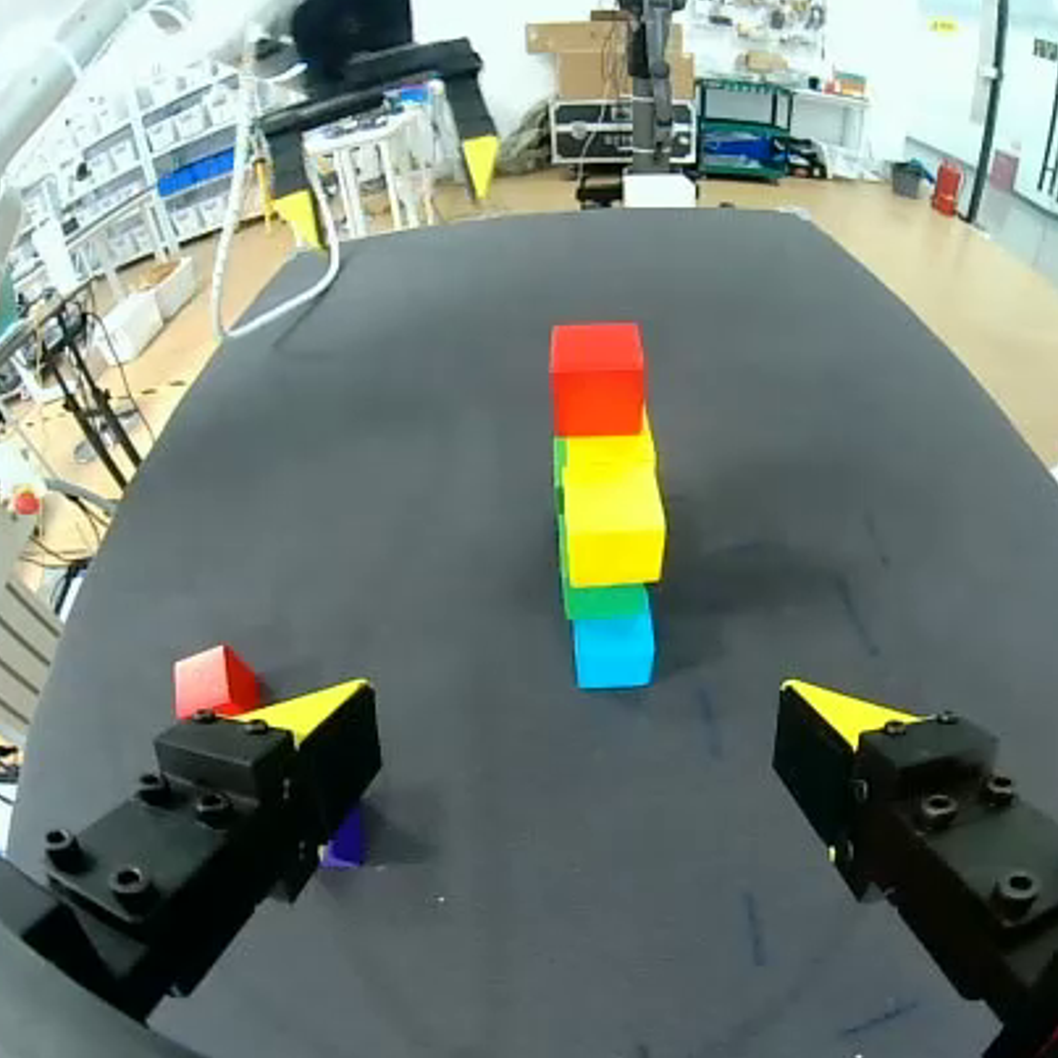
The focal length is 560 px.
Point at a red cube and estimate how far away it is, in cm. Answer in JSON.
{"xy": [594, 358], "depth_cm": 17.9}
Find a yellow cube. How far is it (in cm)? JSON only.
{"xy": [613, 502], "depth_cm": 17.5}
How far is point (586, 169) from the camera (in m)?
3.22
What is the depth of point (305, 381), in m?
0.39
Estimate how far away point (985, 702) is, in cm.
19.8
